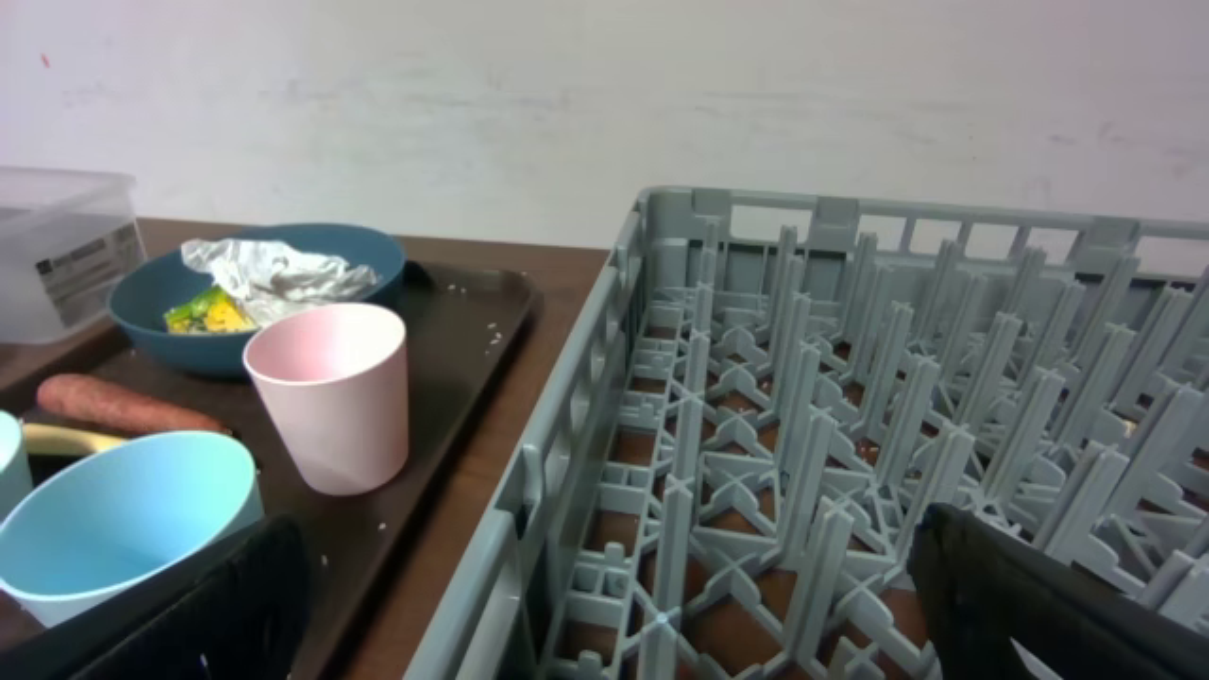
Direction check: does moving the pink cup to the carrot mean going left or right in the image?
Left
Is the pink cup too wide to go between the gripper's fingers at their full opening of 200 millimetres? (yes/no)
No
